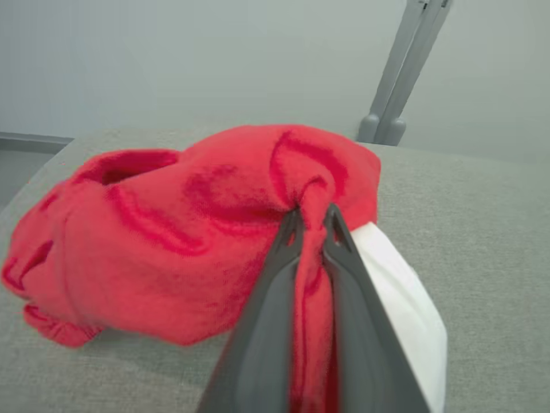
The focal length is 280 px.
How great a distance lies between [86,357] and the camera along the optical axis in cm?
18.0

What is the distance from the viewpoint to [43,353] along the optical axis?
18.1 cm

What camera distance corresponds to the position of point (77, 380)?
0.172 meters

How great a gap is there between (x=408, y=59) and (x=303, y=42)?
0.205m

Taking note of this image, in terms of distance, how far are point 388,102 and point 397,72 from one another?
0.221ft

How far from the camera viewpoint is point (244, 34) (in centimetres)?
50.5

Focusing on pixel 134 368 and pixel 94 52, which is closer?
pixel 134 368

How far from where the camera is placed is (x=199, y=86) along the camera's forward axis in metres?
0.596

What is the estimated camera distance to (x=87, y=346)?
7.22 inches

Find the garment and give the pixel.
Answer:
[165,229]

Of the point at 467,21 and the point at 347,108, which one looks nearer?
the point at 467,21

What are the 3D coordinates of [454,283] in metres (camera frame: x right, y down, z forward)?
(0.145, 0.062, 0.212)

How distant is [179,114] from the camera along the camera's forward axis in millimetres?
654

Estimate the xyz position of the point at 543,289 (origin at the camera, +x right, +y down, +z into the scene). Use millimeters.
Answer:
(228, 71, 211)

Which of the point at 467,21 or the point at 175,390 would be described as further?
the point at 467,21

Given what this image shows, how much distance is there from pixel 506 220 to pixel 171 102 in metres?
0.646

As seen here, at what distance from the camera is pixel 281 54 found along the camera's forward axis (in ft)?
1.720

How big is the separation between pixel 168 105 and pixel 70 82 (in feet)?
0.675
